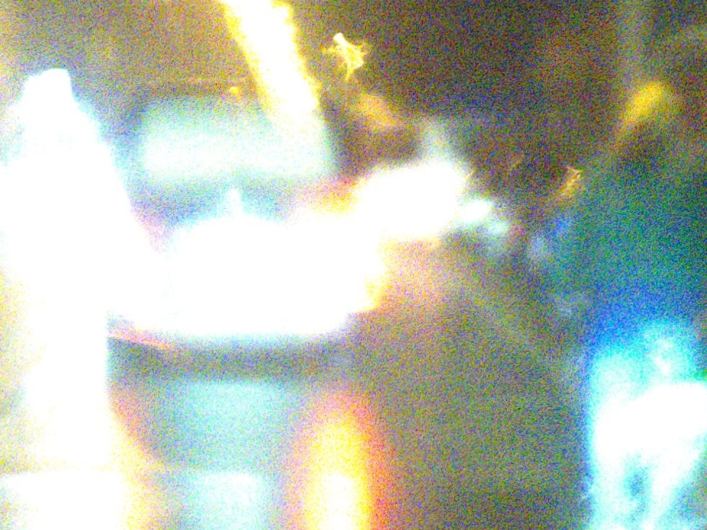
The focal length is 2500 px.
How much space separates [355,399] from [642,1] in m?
53.7

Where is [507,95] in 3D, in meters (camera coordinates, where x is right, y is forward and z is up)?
(2.27, 36.90, 2.49)

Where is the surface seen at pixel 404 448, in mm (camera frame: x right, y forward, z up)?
(271, 13298, -967)

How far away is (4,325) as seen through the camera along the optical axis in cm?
2079

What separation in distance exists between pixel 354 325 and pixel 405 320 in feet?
1.15

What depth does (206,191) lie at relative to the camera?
1707 centimetres

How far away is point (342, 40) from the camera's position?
62.2 metres

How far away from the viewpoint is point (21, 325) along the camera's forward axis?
67.6 ft

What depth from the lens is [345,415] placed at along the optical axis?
14.6m

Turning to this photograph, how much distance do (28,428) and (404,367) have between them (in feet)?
14.0

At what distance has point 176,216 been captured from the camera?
1706cm

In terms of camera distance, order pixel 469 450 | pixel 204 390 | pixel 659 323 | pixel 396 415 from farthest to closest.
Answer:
pixel 204 390, pixel 396 415, pixel 469 450, pixel 659 323

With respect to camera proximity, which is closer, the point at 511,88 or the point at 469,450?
the point at 469,450

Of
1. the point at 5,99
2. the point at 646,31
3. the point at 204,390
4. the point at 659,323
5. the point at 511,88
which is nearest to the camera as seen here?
the point at 659,323

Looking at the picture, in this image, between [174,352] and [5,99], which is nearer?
[174,352]

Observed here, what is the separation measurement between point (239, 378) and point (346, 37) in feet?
149

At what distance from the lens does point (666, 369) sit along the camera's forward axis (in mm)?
8925

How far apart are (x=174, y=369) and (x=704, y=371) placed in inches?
327

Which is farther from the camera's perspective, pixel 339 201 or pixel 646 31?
pixel 646 31

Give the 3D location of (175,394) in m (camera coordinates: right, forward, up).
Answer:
(-1.22, 17.12, -0.88)

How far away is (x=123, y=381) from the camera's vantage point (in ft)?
55.2

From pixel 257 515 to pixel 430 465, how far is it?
4.89 metres

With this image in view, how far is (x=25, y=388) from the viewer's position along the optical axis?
15538 mm
